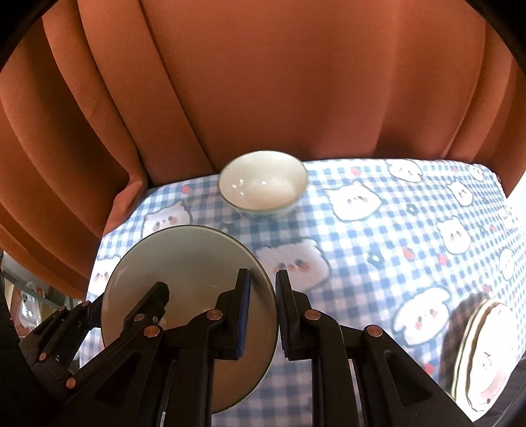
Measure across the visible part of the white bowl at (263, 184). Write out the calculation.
Actual size ~ 12.2 cm
Edge pixels: (219, 189), (307, 180)
Apparent size = sqrt((307 - 219)**2 + (189 - 180)**2) = 88 px
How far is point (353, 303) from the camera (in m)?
0.228
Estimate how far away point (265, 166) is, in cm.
31.2
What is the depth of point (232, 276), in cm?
13.2
